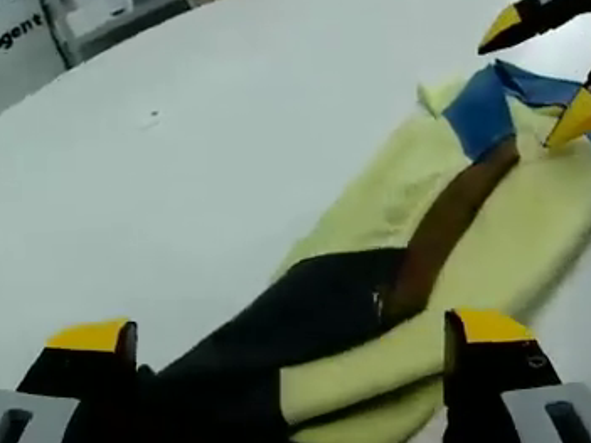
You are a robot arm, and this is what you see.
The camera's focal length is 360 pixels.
1. How much distance separates the camera from the white table seen at (155, 144)?
Approximately 34.9 cm.
2. the depth at the spot at (292, 63)?
Approximately 43.0 cm.
3. hey which is further back, the spot at (263, 369) or the yellow garment seen at (526, 211)
The yellow garment seen at (526, 211).
4. Quick one: depth of the spot at (418, 368)?
Approximately 13.5 cm.
5. I want to know how far the spot at (73, 312) is from the camera.
Approximately 21.2 cm.
6. The spot at (123, 300) or the spot at (101, 59), which one's closer?
The spot at (123, 300).
7. What distance separates the spot at (492, 325) from the camera?
Approximately 9.5 cm.
8. What is the distance between the white table seen at (155, 144) and the yellow garment seen at (526, 211), measured point to point?
Approximately 33.8 cm.
